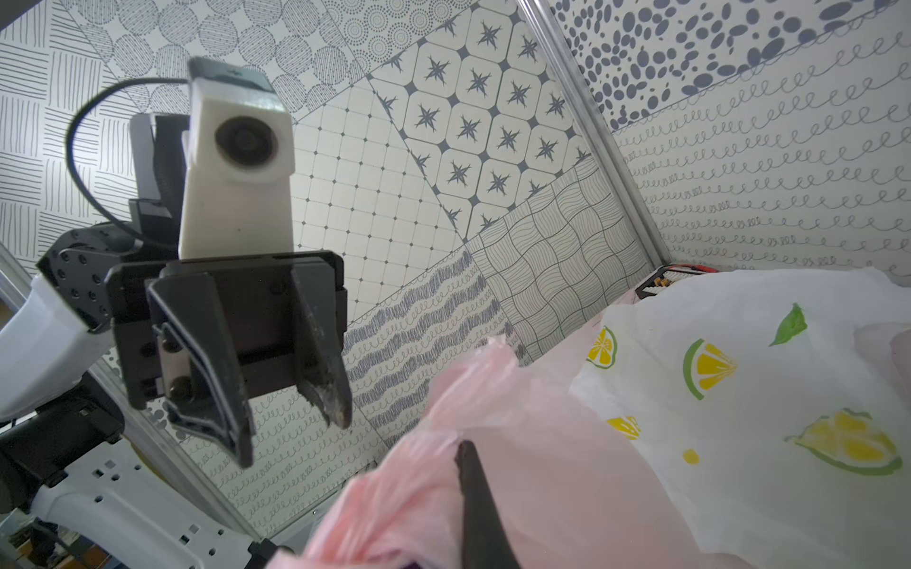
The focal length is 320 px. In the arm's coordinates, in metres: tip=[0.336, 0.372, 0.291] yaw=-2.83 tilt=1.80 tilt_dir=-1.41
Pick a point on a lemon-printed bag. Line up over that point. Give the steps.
Lemon-printed bag: pixel (735, 384)
Where the gripper would land: (453, 459)
Offset right in the image ≈ 0.209 m
Offset up in the image ≈ 0.230 m
Image right, in the arm's axes = (cos(yaw), sin(yaw)) = (cos(-2.83), sin(-2.83)) = (-0.952, -0.307)
Image up, in the arm's axes = (-sin(yaw), cos(yaw)) = (0.307, -0.952)
Move = offset right × image right + offset up × image up = 0.209 × (-0.952, -0.307) + 0.230 × (0.307, -0.952) = (-0.128, -0.283) m
Goal = tip + move = (0.336, 0.372) + (-0.128, -0.283) = (0.208, 0.089) m
Length of the move = √((-0.128)² + (-0.283)²) = 0.311 m
Lined up already (within 0.02 m)? 0.311 ≥ 0.02, so no
